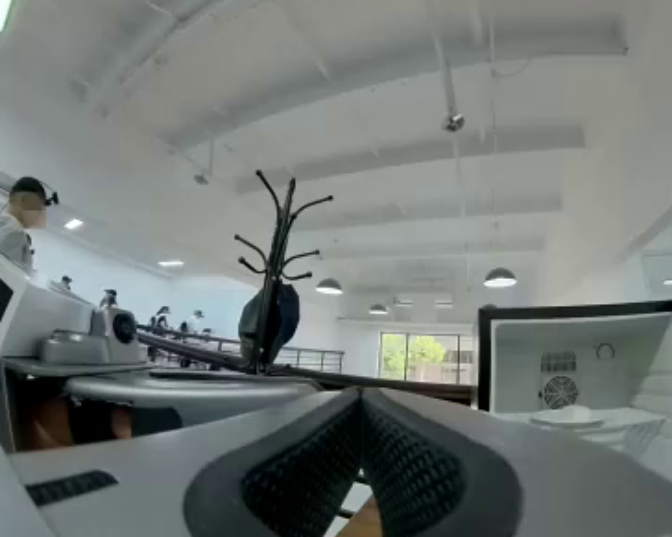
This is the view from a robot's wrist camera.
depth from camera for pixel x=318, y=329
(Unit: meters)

about 7.156 m

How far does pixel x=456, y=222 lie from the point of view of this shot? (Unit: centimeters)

about 521.7 cm

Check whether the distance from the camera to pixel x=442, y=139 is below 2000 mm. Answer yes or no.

no

